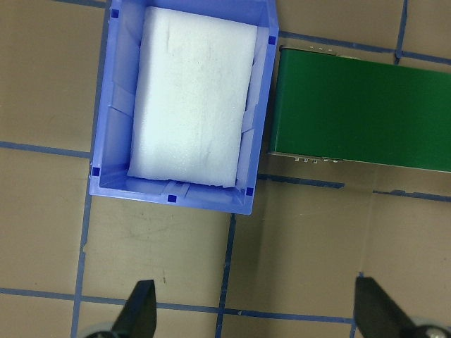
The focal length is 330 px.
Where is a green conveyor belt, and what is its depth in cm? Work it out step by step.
Pixel: (343, 108)
Edges: (360, 161), (370, 62)
Apparent span = √((370 - 360)² + (161 - 62)²) = 100 px
Actual span ≈ 14.6 cm
Distance from the camera = focal length × actual span / apparent span = 330 × 14.6 / 100 = 48.2 cm
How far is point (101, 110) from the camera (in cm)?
39.1
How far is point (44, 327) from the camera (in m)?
0.541
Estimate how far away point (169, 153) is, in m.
0.506
